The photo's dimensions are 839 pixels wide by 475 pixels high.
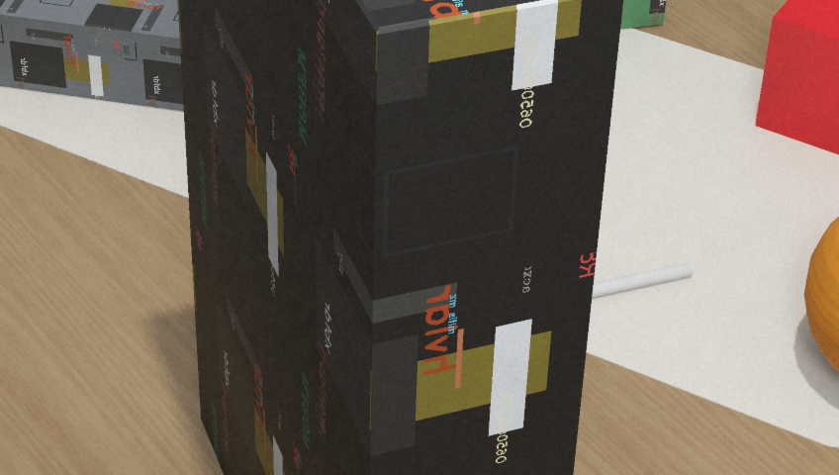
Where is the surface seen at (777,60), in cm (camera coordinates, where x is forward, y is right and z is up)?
(87.1, 15.5, 7.7)

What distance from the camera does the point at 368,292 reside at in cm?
48.0

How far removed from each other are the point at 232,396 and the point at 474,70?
0.254m

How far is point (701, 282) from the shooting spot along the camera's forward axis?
2.655 feet

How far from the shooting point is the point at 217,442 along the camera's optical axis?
2.351 ft

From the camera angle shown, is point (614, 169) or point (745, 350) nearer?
point (745, 350)

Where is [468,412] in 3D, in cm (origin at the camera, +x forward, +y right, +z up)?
(51.3, 1.3, -4.5)

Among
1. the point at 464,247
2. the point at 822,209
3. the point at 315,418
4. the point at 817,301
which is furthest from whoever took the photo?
the point at 822,209

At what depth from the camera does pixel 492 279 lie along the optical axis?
1.600 feet

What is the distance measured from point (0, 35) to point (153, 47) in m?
0.071

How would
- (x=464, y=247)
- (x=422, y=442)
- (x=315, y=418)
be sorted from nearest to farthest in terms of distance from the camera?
(x=464, y=247), (x=422, y=442), (x=315, y=418)

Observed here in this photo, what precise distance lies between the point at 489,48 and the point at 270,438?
0.714 ft

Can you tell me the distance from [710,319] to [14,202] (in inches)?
11.48

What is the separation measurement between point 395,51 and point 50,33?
1.551 feet

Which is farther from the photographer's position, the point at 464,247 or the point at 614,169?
the point at 614,169

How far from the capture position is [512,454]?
1.736ft

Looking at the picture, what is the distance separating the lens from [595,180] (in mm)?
480

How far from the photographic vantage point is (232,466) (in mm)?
698

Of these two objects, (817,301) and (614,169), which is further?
(614,169)

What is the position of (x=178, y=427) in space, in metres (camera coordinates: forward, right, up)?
(0.737, -0.088, -0.069)

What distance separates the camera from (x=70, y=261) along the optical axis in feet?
2.655

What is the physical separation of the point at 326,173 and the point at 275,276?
0.084 metres

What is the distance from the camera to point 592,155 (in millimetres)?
475
